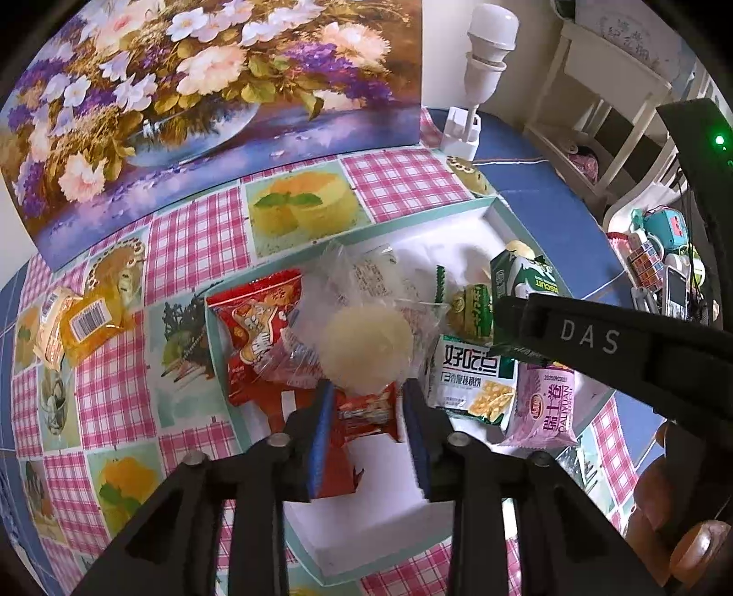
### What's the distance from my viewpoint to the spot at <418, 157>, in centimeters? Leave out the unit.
31.4

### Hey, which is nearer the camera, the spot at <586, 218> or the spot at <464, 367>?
spot at <464, 367>

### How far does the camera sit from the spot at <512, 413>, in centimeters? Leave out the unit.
17.2

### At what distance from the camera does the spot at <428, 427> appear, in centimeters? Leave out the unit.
8.4

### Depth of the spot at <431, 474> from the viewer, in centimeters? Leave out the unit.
6.7

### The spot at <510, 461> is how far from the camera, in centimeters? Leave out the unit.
6.7

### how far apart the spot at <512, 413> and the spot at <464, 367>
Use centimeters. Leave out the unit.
5.2

